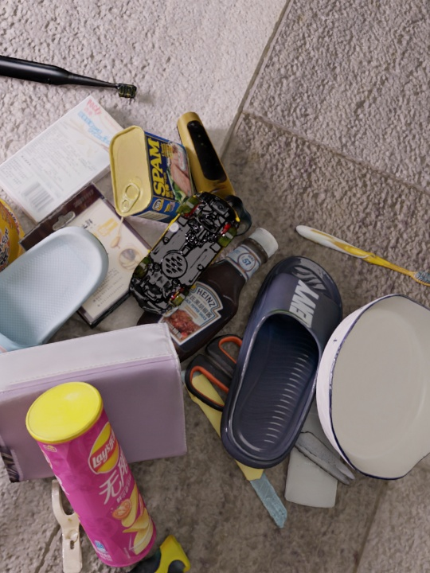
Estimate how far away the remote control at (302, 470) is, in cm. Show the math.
Opposite edges: (314, 403), (300, 505)
Physical size across the line of sight ≈ 12.0 cm
Apparent size = √((314 - 300)² + (505 - 403)²) = 103 px
Focal length ≈ 730 px
Distance = focal length × physical size / apparent size = 730 × 12.0 / 103 = 85.0 cm
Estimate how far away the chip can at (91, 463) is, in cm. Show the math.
Opposite edges: (48, 389), (136, 563)
Physical size across the line of sight ≈ 19.5 cm
Apparent size = √((136 - 48)² + (563 - 389)²) = 195 px
Distance = focal length × physical size / apparent size = 730 × 19.5 / 195 = 73.0 cm
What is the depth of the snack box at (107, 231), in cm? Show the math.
Opposite edges: (55, 209), (127, 298)
Physical size across the line of sight ≈ 13.3 cm
Apparent size = √((127 - 55)² + (298 - 209)²) = 114 px
Distance = focal length × physical size / apparent size = 730 × 13.3 / 114 = 85.2 cm
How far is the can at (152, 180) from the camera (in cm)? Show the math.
Opposite edges: (141, 128), (141, 217)
Physical size across the line of sight ≈ 10.5 cm
Apparent size = 217 - 128 = 89 px
Distance = focal length × physical size / apparent size = 730 × 10.5 / 89 = 86.1 cm
